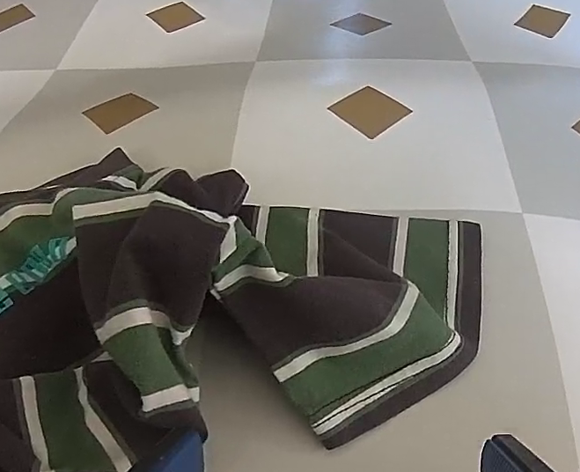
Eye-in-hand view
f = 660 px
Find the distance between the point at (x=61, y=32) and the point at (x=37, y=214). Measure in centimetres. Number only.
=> 34.1
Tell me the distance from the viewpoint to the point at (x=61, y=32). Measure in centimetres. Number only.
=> 57.2
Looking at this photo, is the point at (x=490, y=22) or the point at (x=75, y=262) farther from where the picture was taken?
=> point at (x=490, y=22)
